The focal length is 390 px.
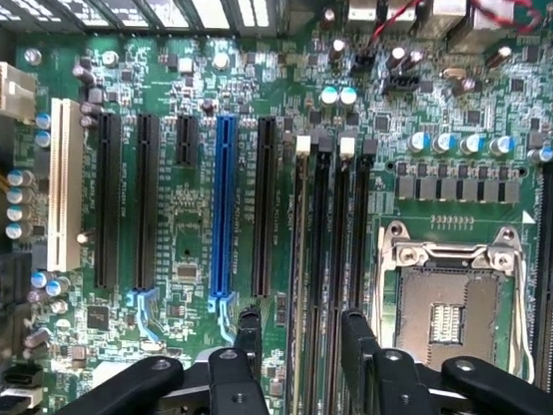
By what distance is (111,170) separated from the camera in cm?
19.9

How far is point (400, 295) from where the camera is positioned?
0.200 m

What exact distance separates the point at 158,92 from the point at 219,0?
59mm

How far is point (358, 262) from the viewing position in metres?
0.199

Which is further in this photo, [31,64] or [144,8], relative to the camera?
[31,64]

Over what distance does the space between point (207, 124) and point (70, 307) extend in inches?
4.84

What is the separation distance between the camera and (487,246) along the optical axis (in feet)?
0.643

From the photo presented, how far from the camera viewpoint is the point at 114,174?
201 millimetres

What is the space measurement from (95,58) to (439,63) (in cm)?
17.8

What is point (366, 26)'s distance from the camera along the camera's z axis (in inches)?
7.53

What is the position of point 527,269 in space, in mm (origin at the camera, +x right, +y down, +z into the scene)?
(127, 32, 199)

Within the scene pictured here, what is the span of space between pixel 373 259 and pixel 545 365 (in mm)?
102

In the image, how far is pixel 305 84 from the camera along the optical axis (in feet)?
0.661

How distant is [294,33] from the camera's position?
20.1cm

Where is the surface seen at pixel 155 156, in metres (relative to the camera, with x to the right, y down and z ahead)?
(-0.062, -0.026, 0.199)
